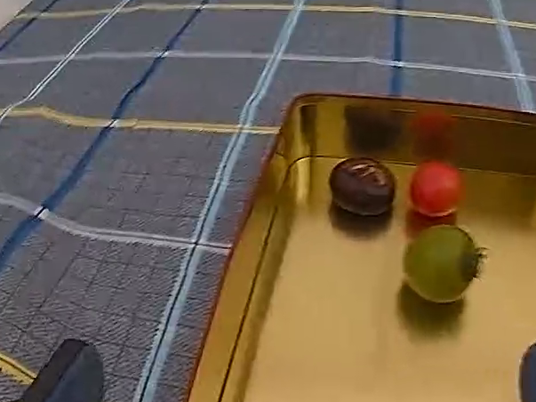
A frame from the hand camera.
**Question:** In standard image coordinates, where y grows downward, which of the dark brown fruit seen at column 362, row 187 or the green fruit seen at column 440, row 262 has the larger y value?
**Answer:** The green fruit

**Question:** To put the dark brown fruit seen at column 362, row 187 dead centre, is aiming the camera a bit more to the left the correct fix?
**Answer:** No

